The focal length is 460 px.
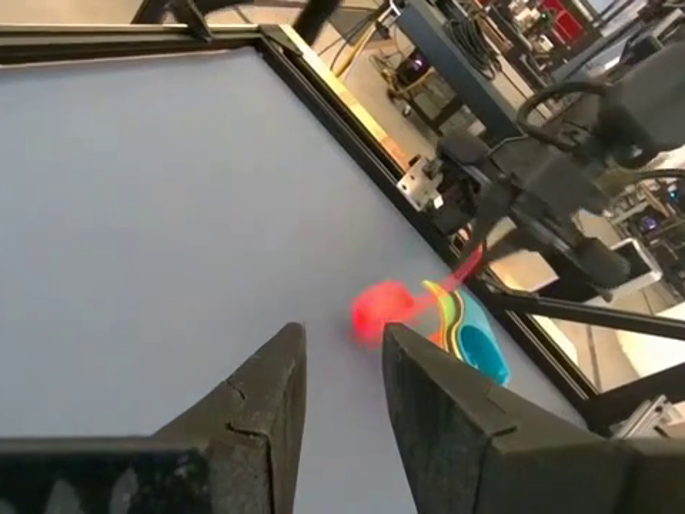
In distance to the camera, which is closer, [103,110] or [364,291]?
[103,110]

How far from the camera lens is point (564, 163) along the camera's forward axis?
367mm

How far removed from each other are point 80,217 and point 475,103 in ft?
2.744

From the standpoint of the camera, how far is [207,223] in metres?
0.389

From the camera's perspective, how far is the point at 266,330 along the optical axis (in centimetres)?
36.6

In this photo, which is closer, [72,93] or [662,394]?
[72,93]

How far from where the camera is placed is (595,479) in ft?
0.139

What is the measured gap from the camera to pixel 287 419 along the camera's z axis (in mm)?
71

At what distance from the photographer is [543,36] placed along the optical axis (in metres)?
3.601

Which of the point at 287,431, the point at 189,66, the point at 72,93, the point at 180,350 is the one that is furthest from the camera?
the point at 189,66

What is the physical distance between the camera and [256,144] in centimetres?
50.9

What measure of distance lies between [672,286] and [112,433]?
216.38 inches

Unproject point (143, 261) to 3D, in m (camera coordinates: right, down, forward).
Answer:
(-0.143, 0.004, 0.321)

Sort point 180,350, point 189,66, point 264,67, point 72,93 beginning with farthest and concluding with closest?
point 264,67 → point 189,66 → point 72,93 → point 180,350

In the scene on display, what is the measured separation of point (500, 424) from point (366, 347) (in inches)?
15.15

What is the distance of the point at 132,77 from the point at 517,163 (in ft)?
1.184

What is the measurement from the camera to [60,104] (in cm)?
34.7

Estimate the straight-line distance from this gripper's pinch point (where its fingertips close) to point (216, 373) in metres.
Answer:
0.229

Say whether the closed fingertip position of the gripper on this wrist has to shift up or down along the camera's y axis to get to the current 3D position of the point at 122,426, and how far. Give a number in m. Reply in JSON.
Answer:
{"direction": "down", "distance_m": 0.076}

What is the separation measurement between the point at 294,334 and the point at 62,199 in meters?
0.280

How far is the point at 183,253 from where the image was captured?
352 mm

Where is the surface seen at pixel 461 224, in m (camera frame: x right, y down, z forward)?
(0.165, -0.045, 0.664)

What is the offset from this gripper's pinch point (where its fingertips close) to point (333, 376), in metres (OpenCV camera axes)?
(-0.009, 0.080, 0.280)

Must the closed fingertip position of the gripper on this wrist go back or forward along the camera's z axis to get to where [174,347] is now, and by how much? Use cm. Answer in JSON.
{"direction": "forward", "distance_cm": 19.2}

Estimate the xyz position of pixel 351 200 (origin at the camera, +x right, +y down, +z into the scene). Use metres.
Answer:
(0.010, -0.071, 0.587)

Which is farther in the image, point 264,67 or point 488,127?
point 488,127

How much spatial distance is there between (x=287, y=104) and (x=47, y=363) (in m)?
0.468
